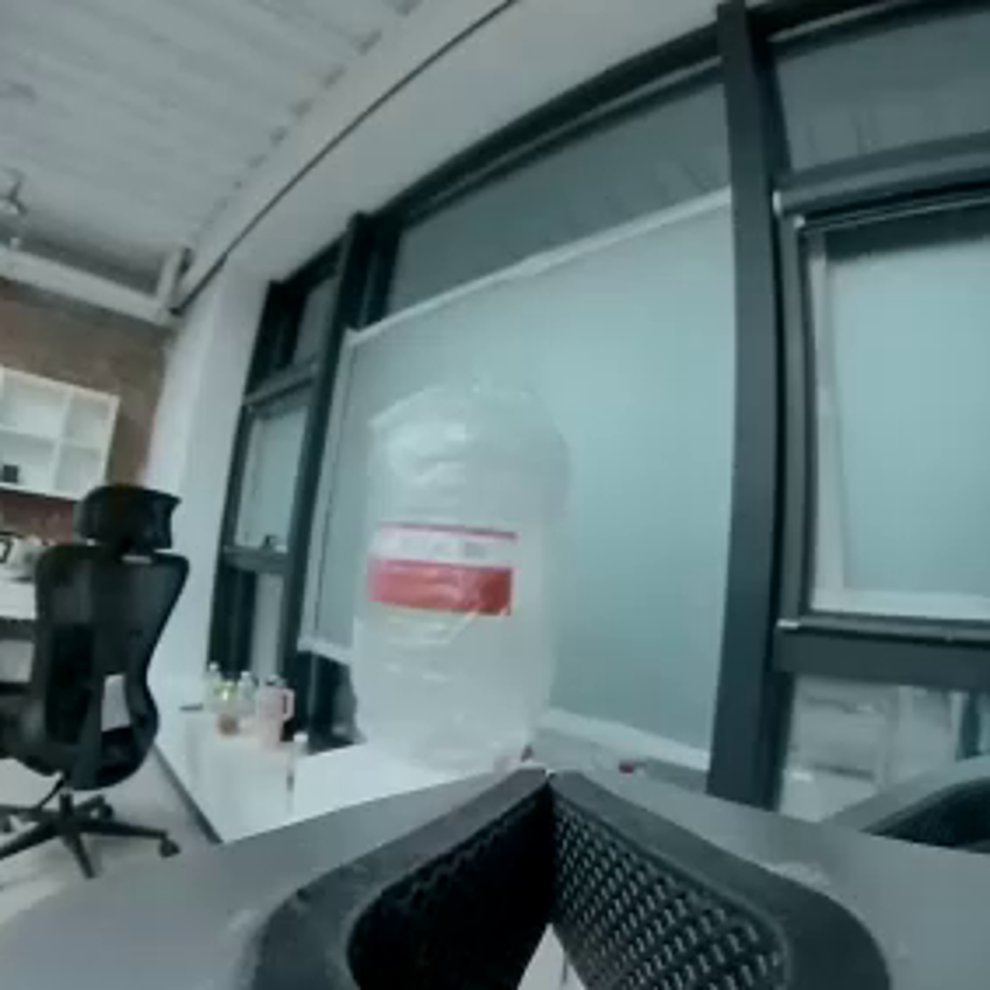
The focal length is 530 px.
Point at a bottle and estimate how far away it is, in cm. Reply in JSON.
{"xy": [442, 620], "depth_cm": 59.1}
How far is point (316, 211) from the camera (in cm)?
215.0
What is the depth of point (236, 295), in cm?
262.7
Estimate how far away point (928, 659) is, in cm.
66.5
